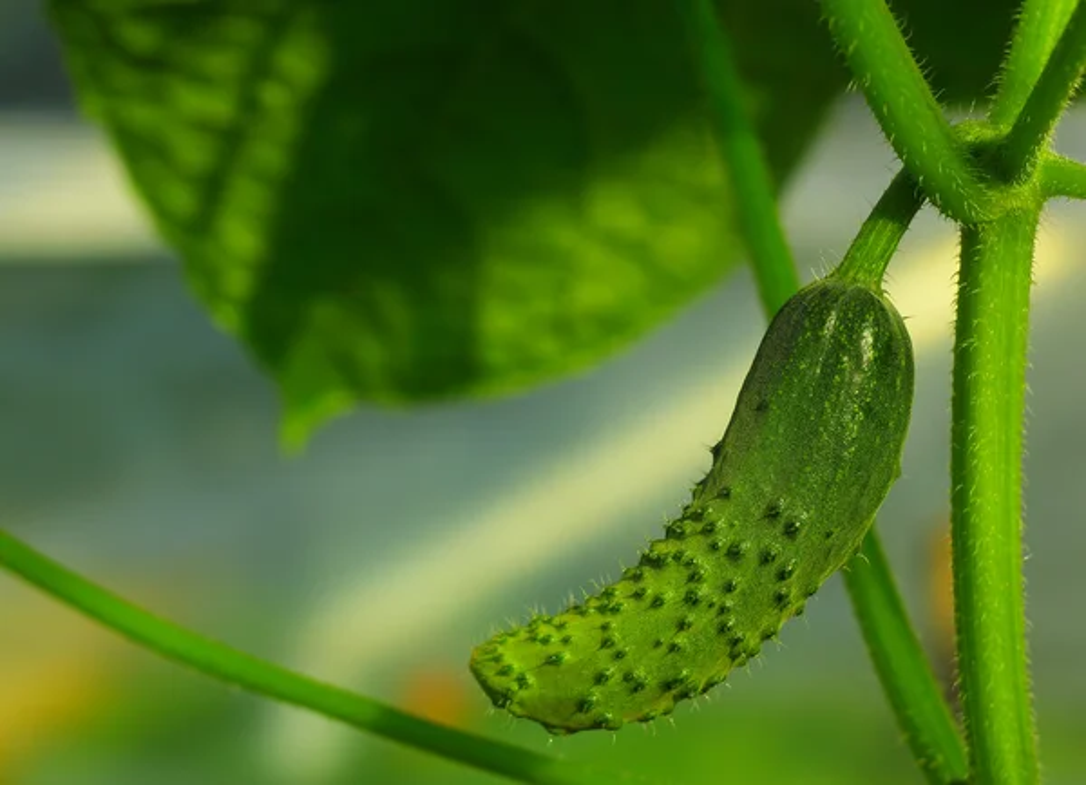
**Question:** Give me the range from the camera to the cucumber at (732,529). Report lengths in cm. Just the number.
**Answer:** 28.3

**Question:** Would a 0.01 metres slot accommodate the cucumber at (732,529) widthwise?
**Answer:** No

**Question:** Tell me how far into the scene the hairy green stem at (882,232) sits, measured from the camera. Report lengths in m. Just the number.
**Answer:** 0.292

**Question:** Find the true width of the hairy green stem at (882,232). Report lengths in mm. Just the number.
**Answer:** 5

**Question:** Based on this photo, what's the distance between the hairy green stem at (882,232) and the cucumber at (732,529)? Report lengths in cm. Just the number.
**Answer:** 4.7

